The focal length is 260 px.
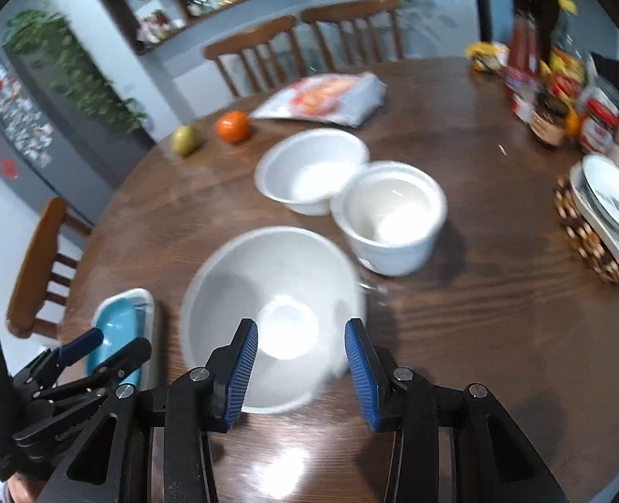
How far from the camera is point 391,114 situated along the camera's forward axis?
0.345 m

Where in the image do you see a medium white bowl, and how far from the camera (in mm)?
[313,168], 305 mm

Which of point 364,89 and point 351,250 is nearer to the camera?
point 351,250

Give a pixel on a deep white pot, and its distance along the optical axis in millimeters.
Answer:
(393, 214), 237 millimeters

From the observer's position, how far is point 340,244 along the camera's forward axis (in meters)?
0.252

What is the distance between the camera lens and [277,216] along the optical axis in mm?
296

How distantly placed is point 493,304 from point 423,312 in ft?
0.210

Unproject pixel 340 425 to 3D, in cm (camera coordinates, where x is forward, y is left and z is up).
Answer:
(16.5, -2.4, -13.2)

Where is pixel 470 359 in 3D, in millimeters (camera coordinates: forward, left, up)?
(161, -125, -82)

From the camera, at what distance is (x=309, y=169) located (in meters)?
0.306

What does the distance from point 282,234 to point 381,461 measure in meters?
0.195

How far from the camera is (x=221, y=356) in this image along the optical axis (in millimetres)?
87

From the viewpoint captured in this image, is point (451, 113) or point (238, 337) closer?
point (238, 337)

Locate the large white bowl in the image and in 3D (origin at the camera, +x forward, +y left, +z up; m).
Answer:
(271, 282), at (0.231, 0.034, -0.027)

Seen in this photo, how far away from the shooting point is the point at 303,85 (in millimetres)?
437

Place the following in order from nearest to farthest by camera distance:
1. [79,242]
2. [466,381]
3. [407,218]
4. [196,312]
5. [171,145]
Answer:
[466,381] < [196,312] < [407,218] < [171,145] < [79,242]

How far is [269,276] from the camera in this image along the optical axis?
0.751 ft

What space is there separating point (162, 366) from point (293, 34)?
1.191 meters

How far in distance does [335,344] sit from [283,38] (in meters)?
1.295

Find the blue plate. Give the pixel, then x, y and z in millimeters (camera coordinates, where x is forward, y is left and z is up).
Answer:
(115,320), at (272, 262, -91)

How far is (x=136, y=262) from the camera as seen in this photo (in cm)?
34.4
